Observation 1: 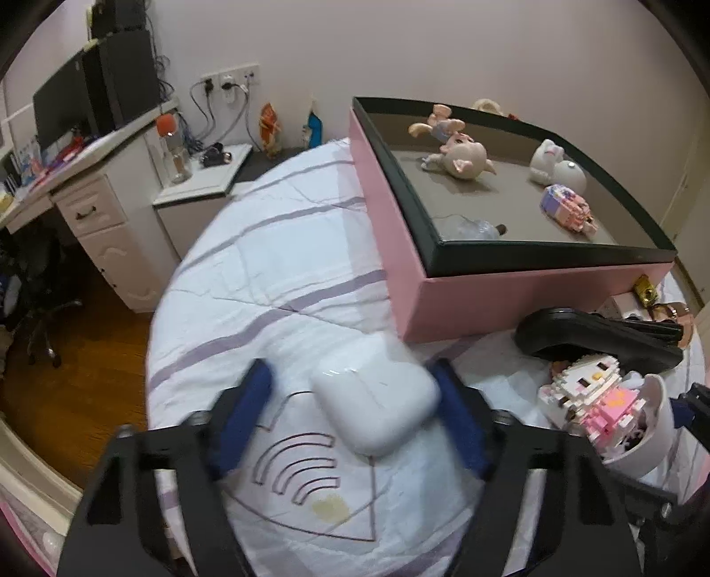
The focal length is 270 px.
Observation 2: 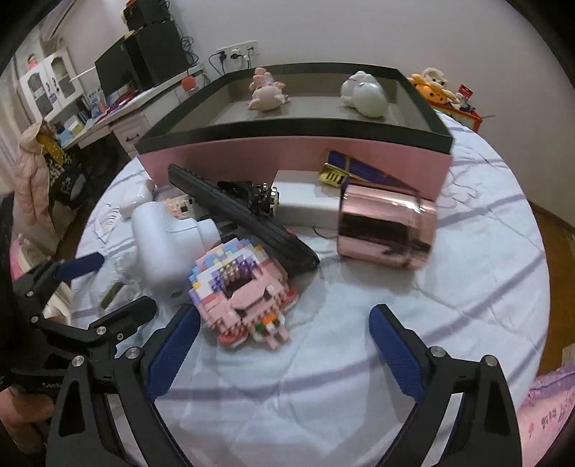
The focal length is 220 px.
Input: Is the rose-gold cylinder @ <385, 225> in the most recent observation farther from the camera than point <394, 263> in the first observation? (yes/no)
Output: no
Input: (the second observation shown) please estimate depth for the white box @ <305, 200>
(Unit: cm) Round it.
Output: 14
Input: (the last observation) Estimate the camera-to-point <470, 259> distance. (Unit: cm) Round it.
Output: 11
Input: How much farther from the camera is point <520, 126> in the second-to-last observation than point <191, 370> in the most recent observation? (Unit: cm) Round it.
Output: 14
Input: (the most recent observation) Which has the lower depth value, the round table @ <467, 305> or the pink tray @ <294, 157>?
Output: round table
